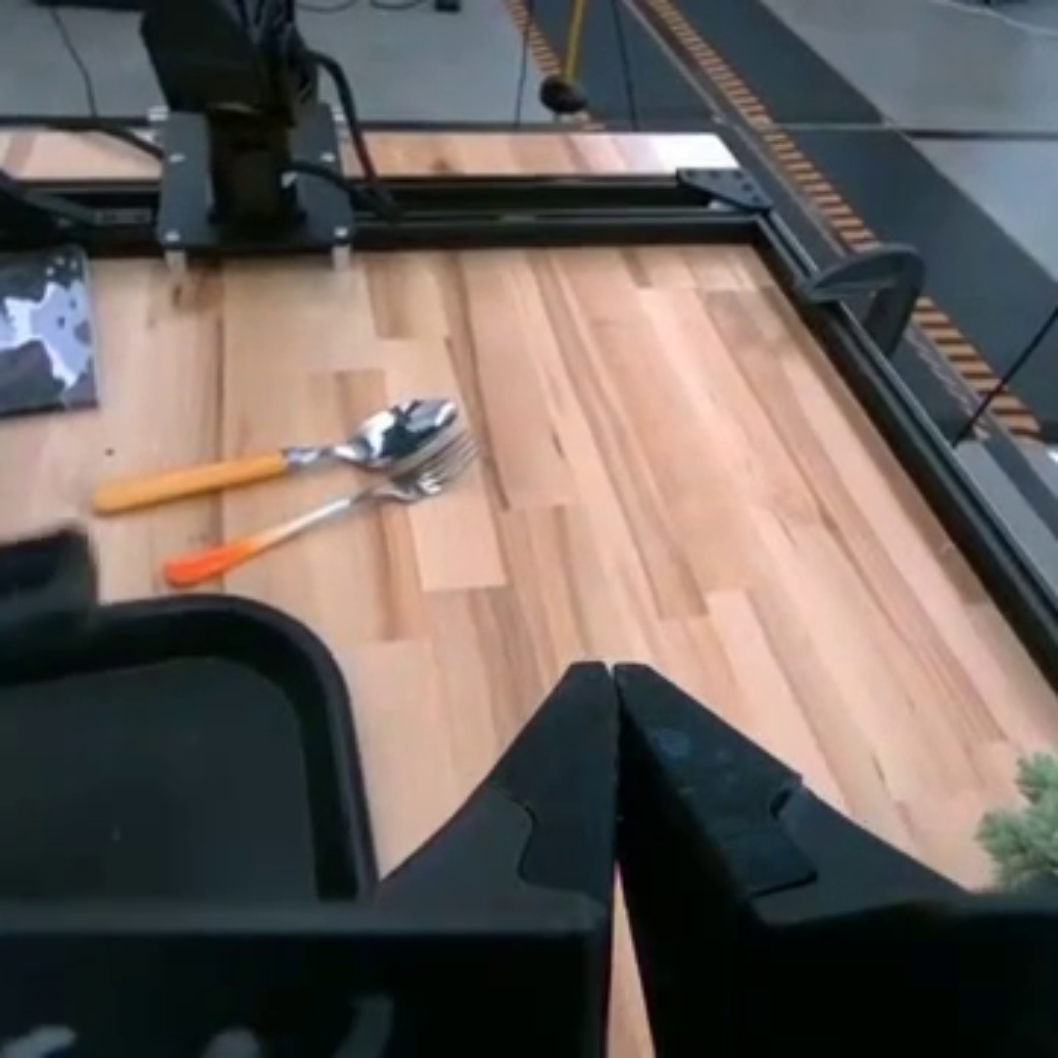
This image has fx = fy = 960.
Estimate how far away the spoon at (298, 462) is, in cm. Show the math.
True size ≈ 18.0 cm
Opposite edges: (115, 514), (455, 419)
Size in pixels = sqrt((455 - 115)^2 + (514 - 419)^2) = 353 px
Distance = focal length * true size / size in pixels = 960 * 18.0 / 353 = 49.0 cm
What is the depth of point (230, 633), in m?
0.416
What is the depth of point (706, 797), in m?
0.073
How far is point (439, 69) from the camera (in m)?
2.828
